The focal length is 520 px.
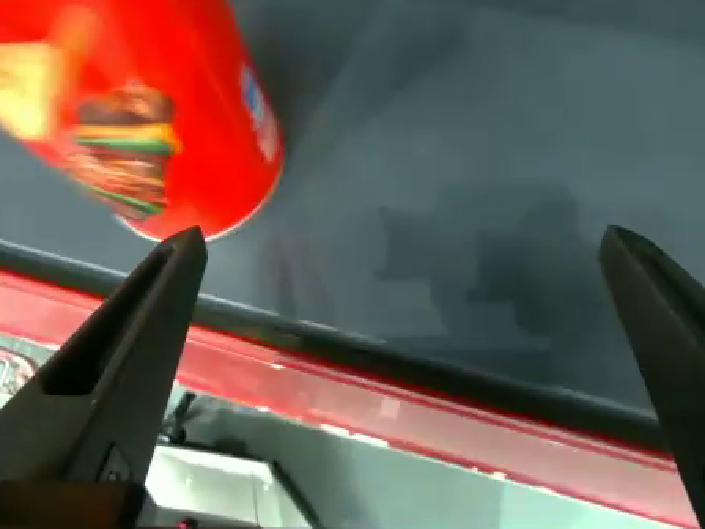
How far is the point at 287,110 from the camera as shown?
0.191 meters

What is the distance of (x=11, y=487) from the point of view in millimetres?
61

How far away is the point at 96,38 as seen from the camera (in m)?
0.092

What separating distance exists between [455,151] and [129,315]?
0.128m

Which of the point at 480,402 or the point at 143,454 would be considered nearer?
the point at 143,454

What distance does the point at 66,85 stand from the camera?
3.87 inches

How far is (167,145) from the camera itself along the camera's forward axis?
0.412ft

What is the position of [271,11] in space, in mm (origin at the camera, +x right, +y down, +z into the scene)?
(-32, -101, 206)

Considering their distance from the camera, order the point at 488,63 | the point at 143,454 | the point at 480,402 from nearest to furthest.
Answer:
the point at 143,454, the point at 480,402, the point at 488,63

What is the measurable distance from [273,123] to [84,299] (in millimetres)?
87

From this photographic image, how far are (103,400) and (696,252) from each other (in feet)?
0.587

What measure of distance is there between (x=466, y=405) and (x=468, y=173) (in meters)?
0.079

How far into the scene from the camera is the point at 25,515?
59 mm

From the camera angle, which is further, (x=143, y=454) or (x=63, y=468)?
(x=143, y=454)

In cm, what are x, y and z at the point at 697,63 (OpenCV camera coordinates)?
(13.1, -7.6, 19.2)

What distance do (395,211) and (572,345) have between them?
2.81 inches

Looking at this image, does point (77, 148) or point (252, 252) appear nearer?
point (77, 148)

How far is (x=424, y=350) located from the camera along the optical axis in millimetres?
162

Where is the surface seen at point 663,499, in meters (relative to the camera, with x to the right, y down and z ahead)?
(0.100, 0.076, 0.164)

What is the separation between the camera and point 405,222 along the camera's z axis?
175 mm

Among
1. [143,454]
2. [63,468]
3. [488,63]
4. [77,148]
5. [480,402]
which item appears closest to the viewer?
[63,468]

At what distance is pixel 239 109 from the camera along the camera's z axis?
140 mm
